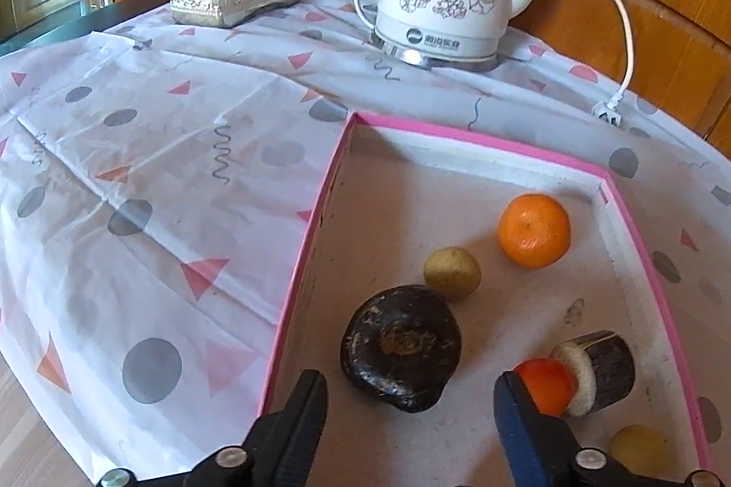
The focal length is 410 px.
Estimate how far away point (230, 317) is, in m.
0.17
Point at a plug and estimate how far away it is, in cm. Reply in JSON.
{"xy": [609, 109], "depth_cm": 36.6}
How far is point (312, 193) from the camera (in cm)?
23.6
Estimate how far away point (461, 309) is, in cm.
19.7
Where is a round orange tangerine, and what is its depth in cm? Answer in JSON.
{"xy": [533, 231], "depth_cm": 20.2}
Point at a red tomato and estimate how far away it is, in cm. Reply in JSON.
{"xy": [546, 386], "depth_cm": 15.0}
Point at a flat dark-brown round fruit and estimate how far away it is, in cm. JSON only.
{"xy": [401, 348], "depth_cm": 15.0}
